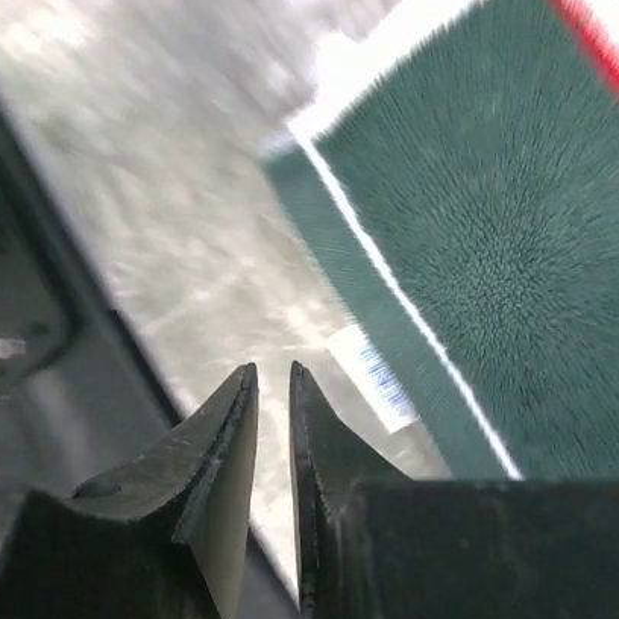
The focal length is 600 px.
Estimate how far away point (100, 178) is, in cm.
23.0
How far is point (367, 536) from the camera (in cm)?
4.1
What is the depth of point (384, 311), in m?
0.18
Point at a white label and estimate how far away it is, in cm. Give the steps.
Position in the image: (349, 345)
Endpoints: (339, 331), (407, 425)
Size in the image = √((407 − 339)² + (425 − 331)²) = 116 px
Physical size ≈ 3.6 cm
Distance from the camera = focal length × physical size ÷ size in the image = 600 × 3.6 ÷ 116 = 18.6 cm
